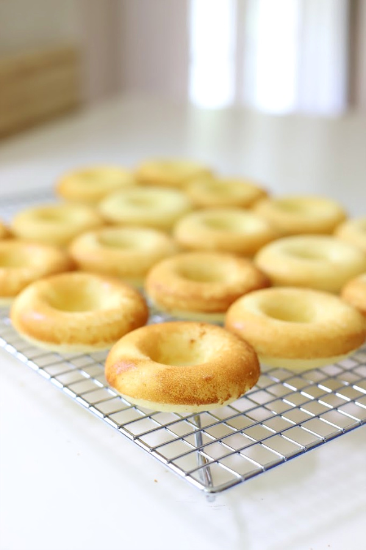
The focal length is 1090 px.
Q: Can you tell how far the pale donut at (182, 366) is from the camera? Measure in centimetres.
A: Roughly 52.8 cm from the viewpoint.
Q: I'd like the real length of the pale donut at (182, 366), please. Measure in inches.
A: close to 3.0 in
